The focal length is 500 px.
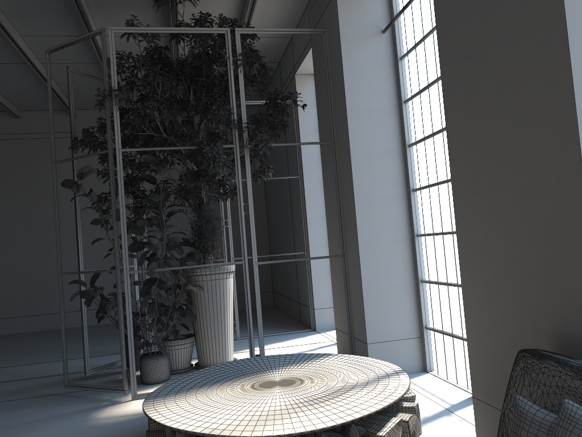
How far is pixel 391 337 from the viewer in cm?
463

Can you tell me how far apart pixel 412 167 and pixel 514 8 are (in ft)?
7.99

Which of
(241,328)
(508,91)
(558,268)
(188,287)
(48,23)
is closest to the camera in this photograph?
(558,268)

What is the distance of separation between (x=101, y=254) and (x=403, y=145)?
731 centimetres

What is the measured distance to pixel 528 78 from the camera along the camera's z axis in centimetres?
225

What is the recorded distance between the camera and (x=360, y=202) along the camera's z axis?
15.3 ft

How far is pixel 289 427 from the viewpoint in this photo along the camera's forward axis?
251cm

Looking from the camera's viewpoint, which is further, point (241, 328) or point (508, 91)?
point (241, 328)

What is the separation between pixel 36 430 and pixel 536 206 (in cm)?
385

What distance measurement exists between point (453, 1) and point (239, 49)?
8.46ft

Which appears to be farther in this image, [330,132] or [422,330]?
[330,132]

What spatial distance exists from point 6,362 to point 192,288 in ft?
11.4

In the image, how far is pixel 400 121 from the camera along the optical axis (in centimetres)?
479

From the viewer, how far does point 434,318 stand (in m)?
4.48

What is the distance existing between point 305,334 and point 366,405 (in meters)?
4.39

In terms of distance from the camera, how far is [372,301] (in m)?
4.61

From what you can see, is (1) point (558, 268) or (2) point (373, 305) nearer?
(1) point (558, 268)

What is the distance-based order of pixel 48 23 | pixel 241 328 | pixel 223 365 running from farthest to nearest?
1. pixel 241 328
2. pixel 48 23
3. pixel 223 365

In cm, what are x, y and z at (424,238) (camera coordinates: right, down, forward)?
(121, 18, 457)

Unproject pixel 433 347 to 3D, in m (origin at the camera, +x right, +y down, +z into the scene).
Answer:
(1.29, 1.16, 4.53)

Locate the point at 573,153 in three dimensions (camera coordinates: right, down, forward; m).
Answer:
(1.13, -0.26, 2.03)

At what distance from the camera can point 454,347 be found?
164 inches

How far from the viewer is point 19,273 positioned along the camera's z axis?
973cm
